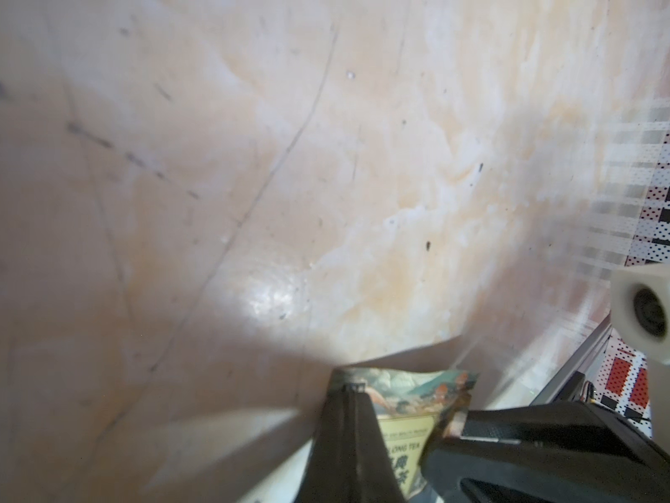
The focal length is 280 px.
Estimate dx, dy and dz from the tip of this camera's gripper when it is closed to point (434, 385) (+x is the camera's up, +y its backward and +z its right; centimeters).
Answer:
(-0.4, -2.4, 3.9)

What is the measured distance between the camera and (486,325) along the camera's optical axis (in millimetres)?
160

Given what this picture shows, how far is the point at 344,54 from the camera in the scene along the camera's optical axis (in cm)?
6.9

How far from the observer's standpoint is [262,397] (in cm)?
8.0

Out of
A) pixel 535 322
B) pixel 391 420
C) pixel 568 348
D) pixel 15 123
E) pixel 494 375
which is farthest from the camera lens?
pixel 568 348

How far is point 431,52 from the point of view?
86mm

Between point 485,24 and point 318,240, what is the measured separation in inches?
3.73

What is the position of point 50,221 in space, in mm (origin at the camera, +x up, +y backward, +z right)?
(5, -47, -46)

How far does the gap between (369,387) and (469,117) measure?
10.2 cm

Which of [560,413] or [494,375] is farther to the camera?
[494,375]

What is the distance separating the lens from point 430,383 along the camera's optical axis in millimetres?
119

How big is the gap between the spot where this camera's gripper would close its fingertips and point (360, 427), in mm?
20

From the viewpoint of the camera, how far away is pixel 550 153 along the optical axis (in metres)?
0.159

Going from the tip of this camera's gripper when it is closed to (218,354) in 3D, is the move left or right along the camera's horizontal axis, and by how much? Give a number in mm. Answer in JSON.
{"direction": "left", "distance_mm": 32}

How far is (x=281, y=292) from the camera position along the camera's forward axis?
0.076 meters

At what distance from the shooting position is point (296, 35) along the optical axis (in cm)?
6.2

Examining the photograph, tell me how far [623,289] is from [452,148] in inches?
4.22

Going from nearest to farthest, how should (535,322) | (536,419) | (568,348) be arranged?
(536,419) < (535,322) < (568,348)

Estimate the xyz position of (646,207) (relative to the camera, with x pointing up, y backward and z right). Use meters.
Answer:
(0.067, -0.438, 0.507)

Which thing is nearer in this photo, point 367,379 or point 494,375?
point 367,379

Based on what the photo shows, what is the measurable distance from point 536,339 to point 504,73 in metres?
0.206

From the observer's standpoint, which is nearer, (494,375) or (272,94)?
(272,94)

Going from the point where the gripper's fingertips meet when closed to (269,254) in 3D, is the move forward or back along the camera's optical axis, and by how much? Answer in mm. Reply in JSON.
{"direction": "back", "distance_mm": 25}

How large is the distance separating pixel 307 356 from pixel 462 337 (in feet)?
0.316

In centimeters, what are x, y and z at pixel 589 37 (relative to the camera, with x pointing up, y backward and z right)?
(11.3, -15.1, 14.3)

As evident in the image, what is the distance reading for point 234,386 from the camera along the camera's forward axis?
74 mm

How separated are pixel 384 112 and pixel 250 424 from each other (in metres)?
0.091
